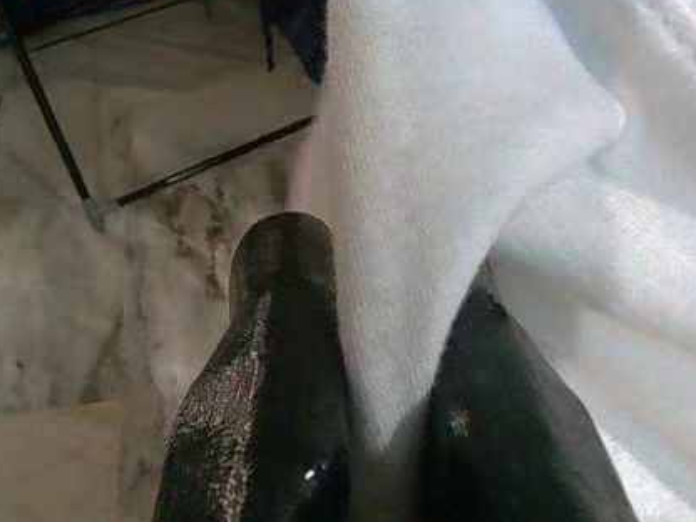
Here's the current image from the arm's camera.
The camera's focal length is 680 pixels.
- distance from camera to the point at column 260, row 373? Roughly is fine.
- about 61 millimeters
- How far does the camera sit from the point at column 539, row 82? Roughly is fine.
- about 80 millimeters
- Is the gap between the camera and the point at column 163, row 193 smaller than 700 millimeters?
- no
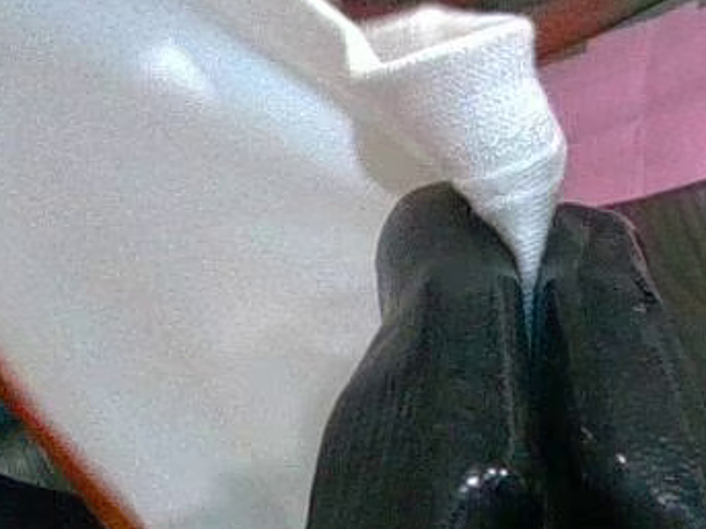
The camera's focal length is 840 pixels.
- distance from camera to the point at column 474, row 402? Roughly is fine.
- about 62 millimeters
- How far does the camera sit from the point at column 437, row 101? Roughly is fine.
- about 77 millimeters
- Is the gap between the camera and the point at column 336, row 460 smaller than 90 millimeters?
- yes
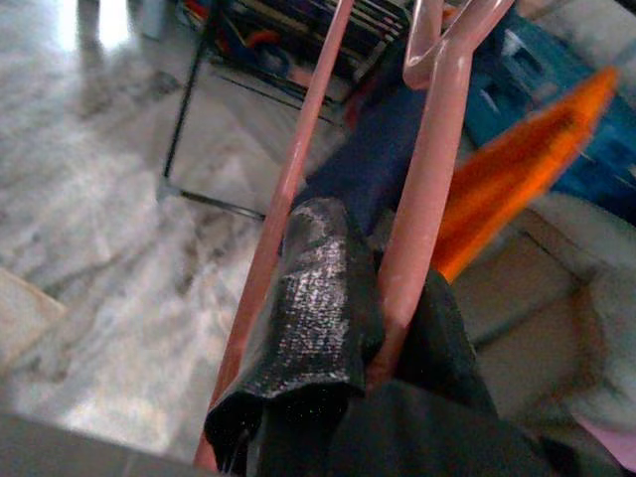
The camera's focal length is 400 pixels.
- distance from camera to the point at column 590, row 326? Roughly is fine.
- about 580 millimeters
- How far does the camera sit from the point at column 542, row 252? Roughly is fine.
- about 691 millimeters
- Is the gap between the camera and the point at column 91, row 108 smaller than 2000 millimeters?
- yes
